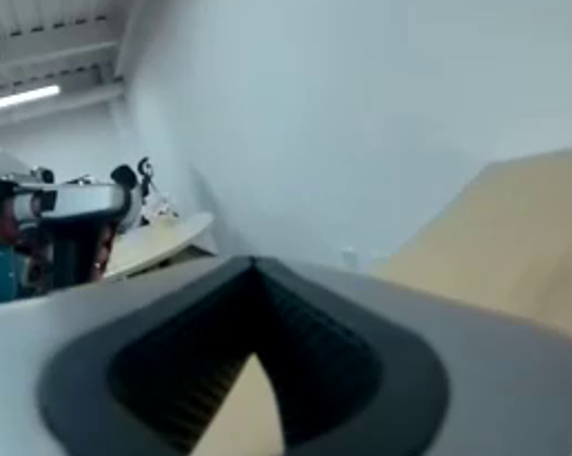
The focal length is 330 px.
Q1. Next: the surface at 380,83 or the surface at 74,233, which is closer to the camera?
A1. the surface at 74,233

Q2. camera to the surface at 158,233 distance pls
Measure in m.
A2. about 1.68 meters

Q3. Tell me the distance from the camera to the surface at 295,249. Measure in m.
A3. about 1.97 meters

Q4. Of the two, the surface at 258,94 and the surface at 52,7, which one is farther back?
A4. the surface at 52,7

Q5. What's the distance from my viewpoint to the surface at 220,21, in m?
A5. about 1.52 meters

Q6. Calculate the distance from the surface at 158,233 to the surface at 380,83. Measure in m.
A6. about 1.27 meters

